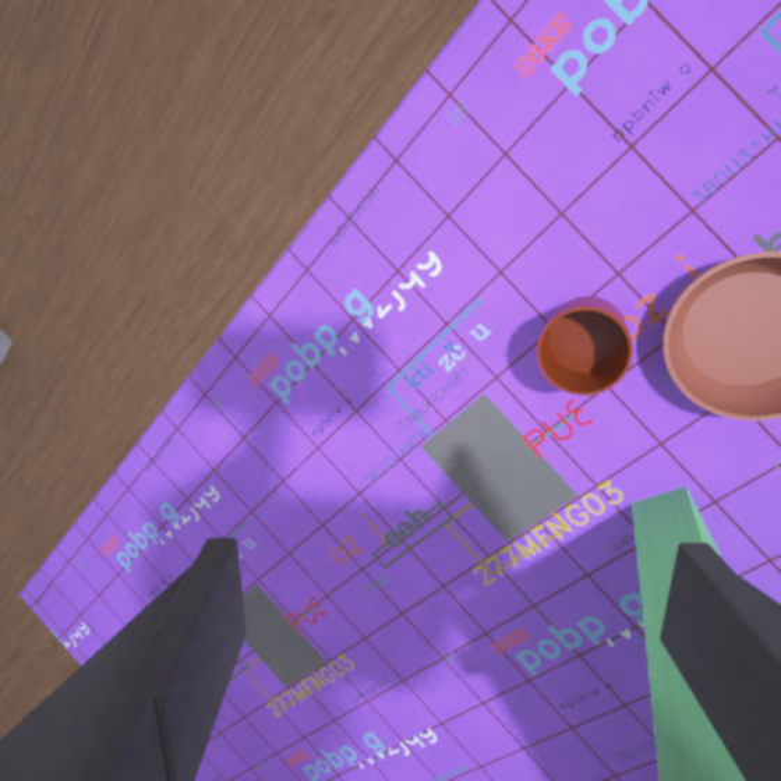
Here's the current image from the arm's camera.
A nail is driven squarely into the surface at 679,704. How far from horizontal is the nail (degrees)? 0 deg
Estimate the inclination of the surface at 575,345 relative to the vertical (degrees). 90 deg
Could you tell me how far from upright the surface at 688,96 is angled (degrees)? 90 deg
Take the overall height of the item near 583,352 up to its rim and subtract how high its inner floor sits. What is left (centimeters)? 2.7 cm
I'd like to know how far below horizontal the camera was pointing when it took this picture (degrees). 63 deg
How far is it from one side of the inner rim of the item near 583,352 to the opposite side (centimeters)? 3.0 cm
